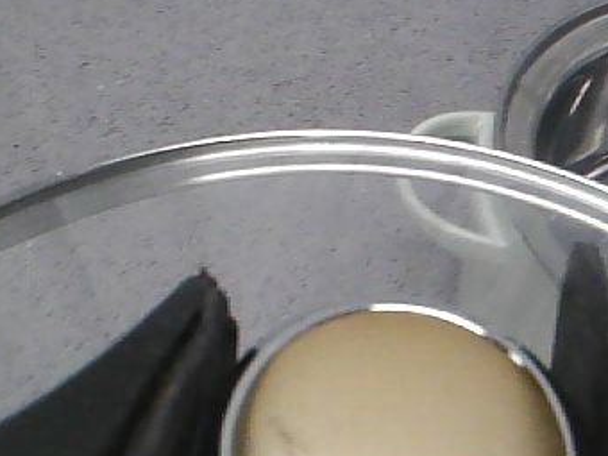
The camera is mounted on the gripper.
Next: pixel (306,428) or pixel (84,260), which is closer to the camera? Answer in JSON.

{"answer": "pixel (306,428)"}

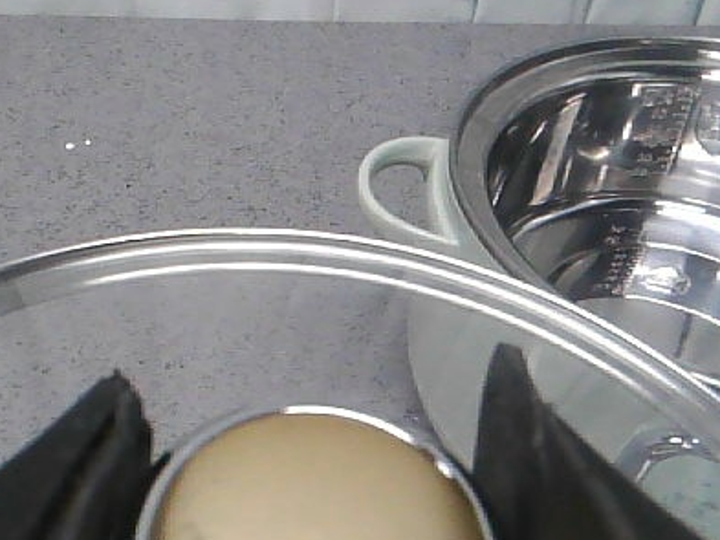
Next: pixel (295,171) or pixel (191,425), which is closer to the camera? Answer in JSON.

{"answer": "pixel (191,425)"}

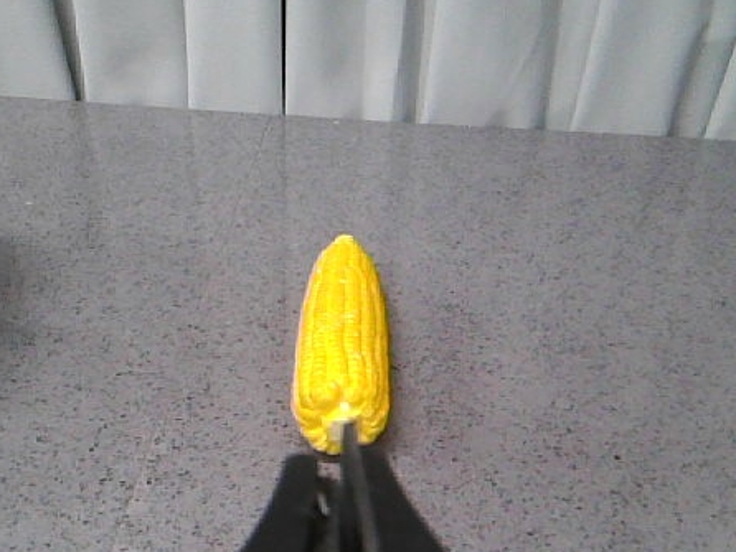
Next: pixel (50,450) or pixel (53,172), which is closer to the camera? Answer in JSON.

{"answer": "pixel (50,450)"}

